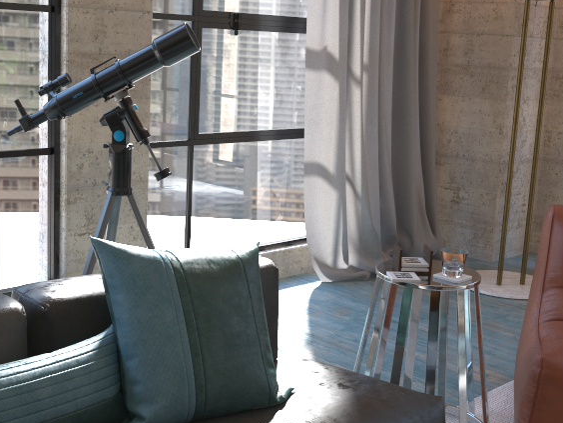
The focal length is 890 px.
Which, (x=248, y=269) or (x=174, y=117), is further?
(x=174, y=117)

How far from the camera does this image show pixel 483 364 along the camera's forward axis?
310cm

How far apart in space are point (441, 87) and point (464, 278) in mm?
3157

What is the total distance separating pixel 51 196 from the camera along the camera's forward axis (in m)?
4.02

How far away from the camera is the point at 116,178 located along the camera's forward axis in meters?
3.41

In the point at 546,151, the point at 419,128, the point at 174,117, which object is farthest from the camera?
the point at 546,151

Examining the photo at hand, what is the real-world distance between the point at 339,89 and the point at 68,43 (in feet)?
5.31

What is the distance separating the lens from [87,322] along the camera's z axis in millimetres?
2345

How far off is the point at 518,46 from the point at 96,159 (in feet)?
9.39

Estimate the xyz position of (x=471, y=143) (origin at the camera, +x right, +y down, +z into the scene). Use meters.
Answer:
(1.24, -0.44, 5.75)

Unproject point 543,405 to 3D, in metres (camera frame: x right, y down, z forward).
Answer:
(0.89, 0.65, 2.99)

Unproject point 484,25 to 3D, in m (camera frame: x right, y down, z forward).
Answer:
(1.29, -1.18, 5.60)

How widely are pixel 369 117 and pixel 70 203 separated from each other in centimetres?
189

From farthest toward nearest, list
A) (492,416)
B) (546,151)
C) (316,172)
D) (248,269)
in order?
(546,151)
(316,172)
(492,416)
(248,269)

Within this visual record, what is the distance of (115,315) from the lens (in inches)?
89.8

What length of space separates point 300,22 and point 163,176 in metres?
1.88

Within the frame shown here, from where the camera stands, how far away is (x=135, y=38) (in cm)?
411

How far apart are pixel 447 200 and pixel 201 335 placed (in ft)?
12.8

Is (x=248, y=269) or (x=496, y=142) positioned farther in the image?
(x=496, y=142)

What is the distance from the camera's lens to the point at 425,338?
4.21 metres

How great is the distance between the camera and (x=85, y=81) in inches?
132

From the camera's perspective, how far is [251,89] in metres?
4.78

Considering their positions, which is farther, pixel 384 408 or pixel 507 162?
pixel 507 162
